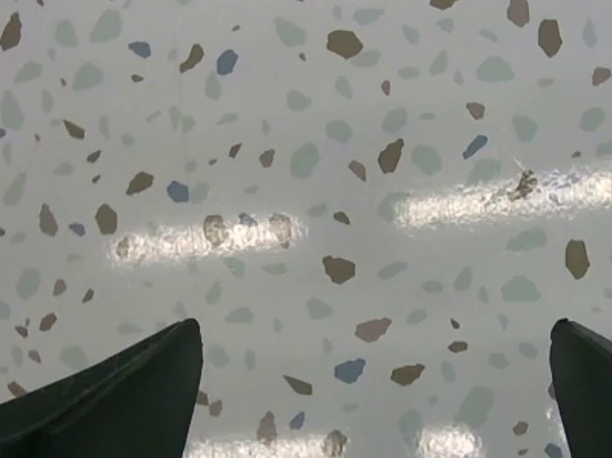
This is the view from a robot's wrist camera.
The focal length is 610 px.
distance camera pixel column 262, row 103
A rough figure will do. 14 inches
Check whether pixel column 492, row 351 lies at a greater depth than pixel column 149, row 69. nope
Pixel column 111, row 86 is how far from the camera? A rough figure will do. 15 inches
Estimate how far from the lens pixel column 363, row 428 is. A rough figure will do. 13 inches
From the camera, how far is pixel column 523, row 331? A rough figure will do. 12 inches
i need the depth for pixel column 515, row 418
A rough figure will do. 12 inches
